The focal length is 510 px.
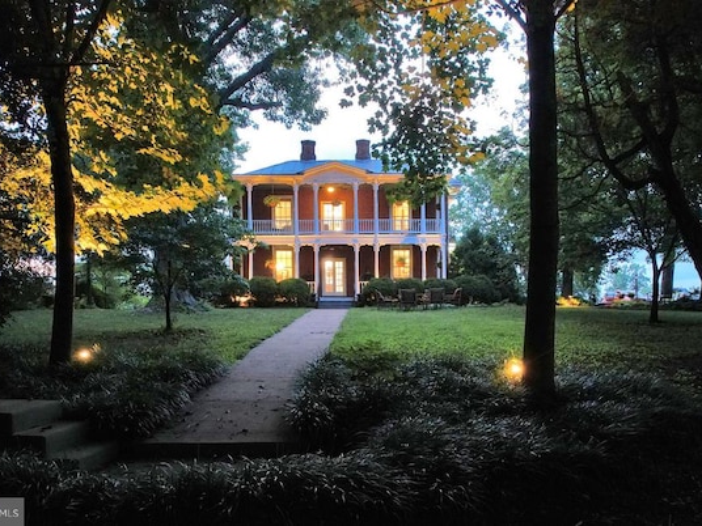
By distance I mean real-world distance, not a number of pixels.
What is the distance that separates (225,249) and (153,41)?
6.48m

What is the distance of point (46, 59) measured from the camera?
210 inches

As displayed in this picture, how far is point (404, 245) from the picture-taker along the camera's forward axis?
27.9 meters

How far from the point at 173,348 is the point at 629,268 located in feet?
224

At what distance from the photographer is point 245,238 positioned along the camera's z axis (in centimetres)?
1253

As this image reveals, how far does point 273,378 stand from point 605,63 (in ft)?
26.1

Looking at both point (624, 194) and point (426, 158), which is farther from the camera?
point (624, 194)

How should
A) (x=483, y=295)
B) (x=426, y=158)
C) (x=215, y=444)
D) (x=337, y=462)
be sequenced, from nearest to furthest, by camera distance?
(x=337, y=462) < (x=215, y=444) < (x=426, y=158) < (x=483, y=295)

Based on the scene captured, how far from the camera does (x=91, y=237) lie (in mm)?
7681

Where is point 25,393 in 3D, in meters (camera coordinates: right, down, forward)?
(-3.17, 1.27, 5.02)

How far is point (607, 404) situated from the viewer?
4.64m

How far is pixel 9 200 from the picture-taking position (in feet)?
21.3

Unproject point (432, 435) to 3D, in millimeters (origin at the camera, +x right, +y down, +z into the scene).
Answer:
(610, 1281, 3791)

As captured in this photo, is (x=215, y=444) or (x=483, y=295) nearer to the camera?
(x=215, y=444)

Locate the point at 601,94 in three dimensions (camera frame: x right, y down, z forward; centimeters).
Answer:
(554, -371, 1120)

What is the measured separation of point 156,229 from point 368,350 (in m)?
5.76

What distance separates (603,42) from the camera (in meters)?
8.04

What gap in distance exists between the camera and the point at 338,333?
11974 millimetres

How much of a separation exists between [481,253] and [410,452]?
79.0ft

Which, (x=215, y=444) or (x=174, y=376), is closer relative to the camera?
(x=215, y=444)

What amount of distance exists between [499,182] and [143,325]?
1196 cm

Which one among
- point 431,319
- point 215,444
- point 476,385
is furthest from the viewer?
point 431,319

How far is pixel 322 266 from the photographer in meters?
28.1
